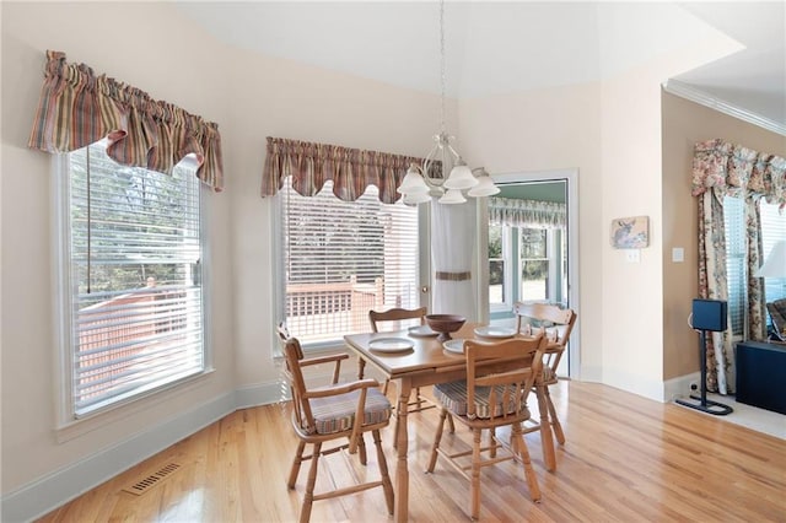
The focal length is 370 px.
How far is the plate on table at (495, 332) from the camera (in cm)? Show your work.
Endpoints: (473, 331), (517, 333)
Physical size ≈ 28.1 cm
Size in pixels = √((517 − 473)² + (333 − 331)²) = 44 px
Depth = focal length × physical size / size in pixels = 370 × 28.1 / 44 = 236.3 cm
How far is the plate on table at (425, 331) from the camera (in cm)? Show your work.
Endpoints: (408, 334), (438, 333)
Physical size ≈ 20.6 cm
Size in pixels = √((438 − 408)² + (334 − 333)²) = 30 px
Depth = focal length × physical size / size in pixels = 370 × 20.6 / 30 = 254.1 cm
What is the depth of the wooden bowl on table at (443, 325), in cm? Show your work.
Endpoints: (426, 321), (466, 321)
Physical size ≈ 24.9 cm
Size in pixels = 466 − 426 = 40 px
Depth = focal length × physical size / size in pixels = 370 × 24.9 / 40 = 230.3 cm
